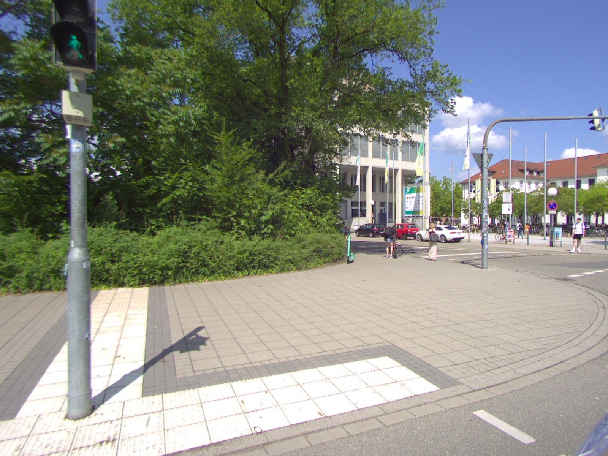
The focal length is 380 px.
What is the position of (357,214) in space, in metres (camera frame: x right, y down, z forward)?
(8.18, -1.97, 57.78)

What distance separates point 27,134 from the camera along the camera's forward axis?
549 inches

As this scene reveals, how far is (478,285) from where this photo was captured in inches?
356

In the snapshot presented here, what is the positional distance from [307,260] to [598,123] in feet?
42.8

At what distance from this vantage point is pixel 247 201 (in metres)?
10.5

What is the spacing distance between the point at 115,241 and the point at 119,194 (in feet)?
5.09

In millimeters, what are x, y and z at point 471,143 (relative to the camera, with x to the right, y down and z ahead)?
(13897, -6775, 30733)

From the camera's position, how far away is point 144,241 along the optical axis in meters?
8.59

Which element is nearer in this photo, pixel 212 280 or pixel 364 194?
pixel 212 280

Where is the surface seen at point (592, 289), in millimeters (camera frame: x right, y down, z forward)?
(6893, 1411, 8761)

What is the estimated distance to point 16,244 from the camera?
25.4 feet

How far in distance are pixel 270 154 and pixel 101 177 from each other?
33.4 feet

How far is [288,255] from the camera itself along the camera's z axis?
34.7ft

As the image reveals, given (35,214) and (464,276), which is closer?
(35,214)

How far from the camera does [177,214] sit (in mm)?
10580

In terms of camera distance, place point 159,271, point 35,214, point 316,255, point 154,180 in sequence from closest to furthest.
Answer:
1. point 159,271
2. point 35,214
3. point 154,180
4. point 316,255

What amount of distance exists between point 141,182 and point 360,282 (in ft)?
19.8

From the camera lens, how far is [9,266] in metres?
7.64

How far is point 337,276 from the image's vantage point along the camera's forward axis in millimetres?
9809

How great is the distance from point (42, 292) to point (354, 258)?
10701 millimetres

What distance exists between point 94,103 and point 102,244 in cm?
589

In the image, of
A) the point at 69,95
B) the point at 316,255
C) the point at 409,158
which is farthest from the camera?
the point at 409,158
